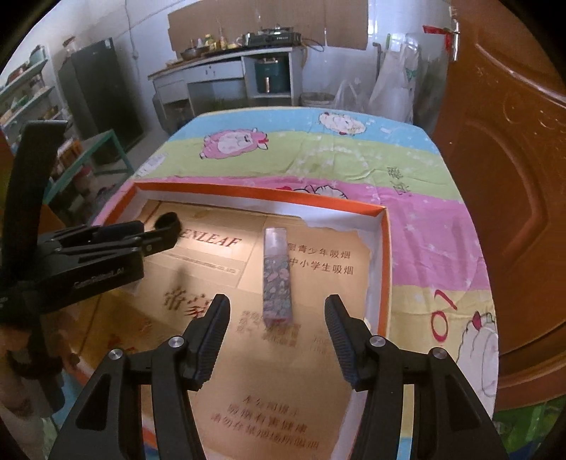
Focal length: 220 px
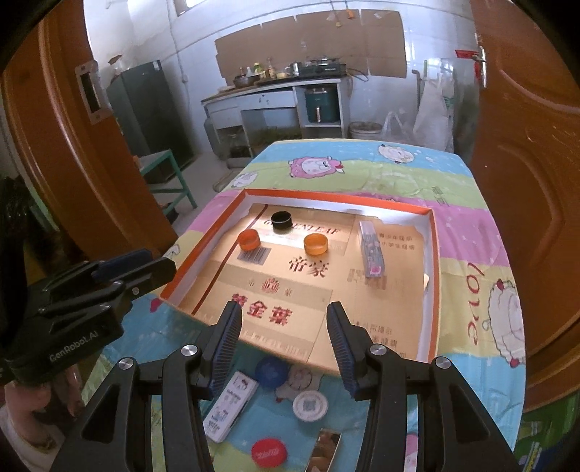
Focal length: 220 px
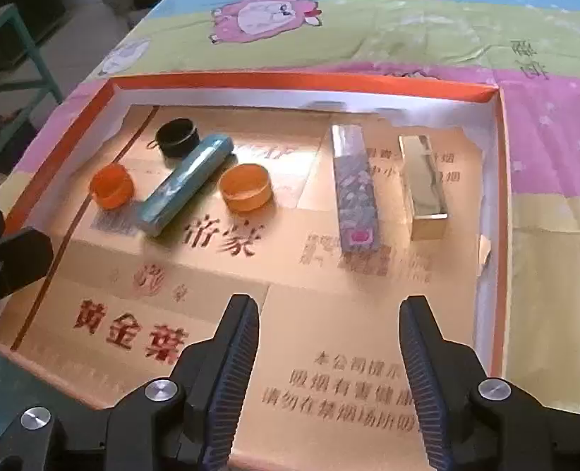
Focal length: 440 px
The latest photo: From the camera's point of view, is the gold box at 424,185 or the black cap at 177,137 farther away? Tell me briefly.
Farther: the black cap
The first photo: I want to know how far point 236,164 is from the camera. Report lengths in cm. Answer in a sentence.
I'd estimate 28.8 centimeters.
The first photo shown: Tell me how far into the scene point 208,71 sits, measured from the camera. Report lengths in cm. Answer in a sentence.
It's roughly 113.9 centimeters from the lens.
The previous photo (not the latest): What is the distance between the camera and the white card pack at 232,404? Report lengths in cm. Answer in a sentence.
It's 16.6 centimeters away.
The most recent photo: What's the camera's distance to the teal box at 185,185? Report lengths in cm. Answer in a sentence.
I'd say 25.5 centimeters.
